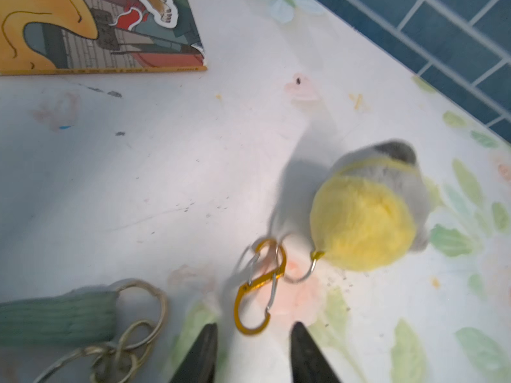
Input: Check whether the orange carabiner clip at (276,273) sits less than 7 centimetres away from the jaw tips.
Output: yes
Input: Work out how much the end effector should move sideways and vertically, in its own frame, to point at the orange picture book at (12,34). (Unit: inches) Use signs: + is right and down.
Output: -5.9, -4.5
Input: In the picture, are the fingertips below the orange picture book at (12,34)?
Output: yes
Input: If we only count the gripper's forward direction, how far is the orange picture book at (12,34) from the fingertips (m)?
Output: 0.102
